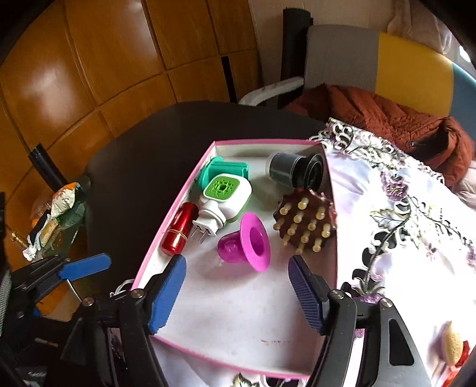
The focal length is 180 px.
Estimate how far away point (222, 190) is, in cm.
20.8
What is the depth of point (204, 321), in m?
0.153
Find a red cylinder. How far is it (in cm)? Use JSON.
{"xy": [179, 228], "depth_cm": 20.5}
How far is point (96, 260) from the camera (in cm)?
13.5
